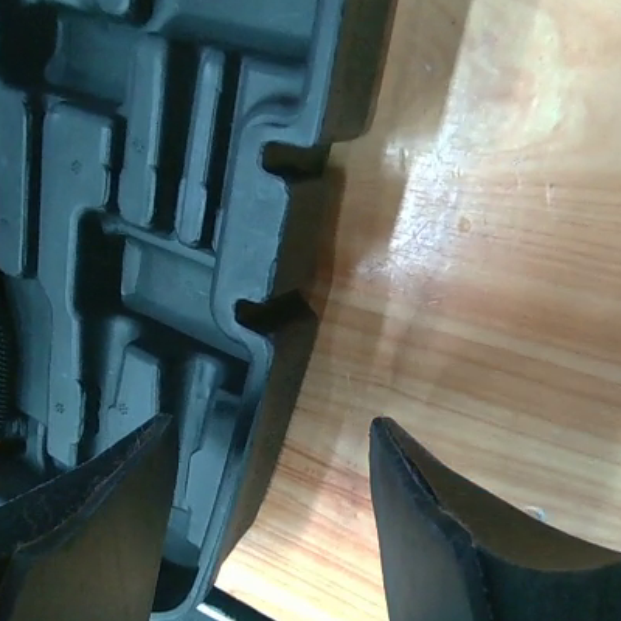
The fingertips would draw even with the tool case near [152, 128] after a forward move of 4.8 cm.
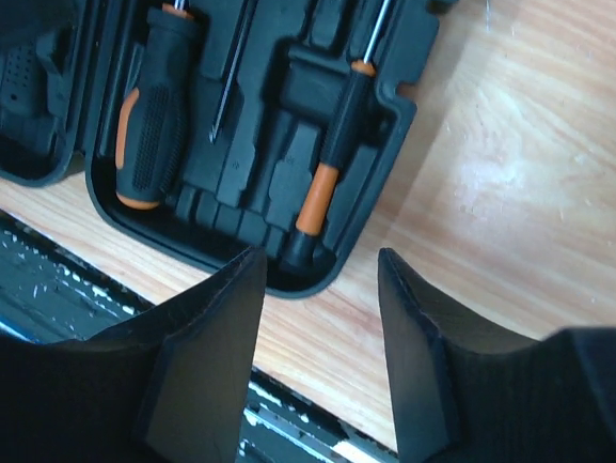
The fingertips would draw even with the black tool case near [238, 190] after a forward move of 5.2 cm.
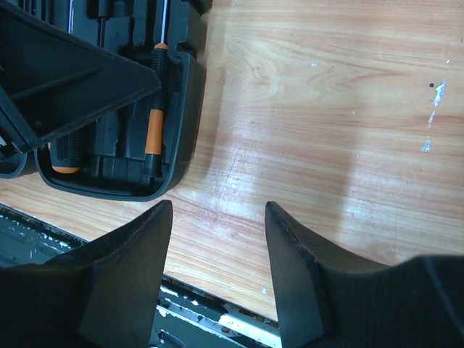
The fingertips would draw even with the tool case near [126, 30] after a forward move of 13.6 cm.
